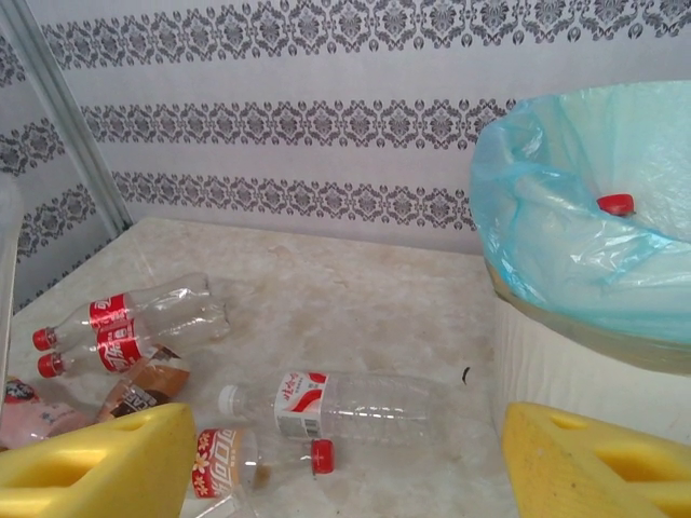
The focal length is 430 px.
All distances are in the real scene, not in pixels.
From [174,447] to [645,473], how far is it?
8.5cm

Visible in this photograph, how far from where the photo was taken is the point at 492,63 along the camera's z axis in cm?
52.2

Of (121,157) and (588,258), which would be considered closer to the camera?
(588,258)

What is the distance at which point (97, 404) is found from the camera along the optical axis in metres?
0.522

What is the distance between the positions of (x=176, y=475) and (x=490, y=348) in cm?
49.2

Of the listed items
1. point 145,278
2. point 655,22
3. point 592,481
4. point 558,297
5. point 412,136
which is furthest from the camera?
point 145,278

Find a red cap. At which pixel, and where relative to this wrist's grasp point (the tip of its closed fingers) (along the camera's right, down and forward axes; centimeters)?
[615, 204], offset (24.4, -8.9, 28.7)

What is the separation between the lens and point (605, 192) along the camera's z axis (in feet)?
1.293

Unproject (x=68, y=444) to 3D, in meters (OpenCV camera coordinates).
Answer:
(-0.047, 0.031, 0.071)

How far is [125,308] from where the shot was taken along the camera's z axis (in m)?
0.579

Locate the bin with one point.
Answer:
(583, 356)

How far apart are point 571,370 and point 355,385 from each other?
0.245 metres

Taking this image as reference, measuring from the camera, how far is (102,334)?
1.755ft

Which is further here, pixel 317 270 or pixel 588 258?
pixel 317 270

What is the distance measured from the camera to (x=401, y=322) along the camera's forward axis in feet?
1.895

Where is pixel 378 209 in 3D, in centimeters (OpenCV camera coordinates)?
(5.4, -8.9, 70.7)

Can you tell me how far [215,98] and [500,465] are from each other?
0.650m

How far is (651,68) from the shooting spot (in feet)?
1.540

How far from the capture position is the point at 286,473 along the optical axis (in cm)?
42.6
